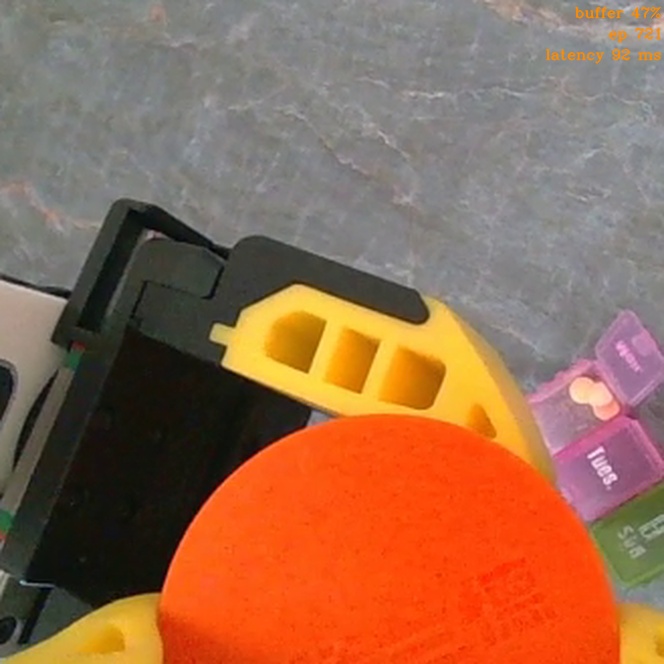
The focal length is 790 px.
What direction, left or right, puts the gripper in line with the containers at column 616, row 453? Right.
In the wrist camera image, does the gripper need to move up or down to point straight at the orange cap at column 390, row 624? Up.
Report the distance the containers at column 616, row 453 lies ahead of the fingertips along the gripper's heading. About 19.3 cm.
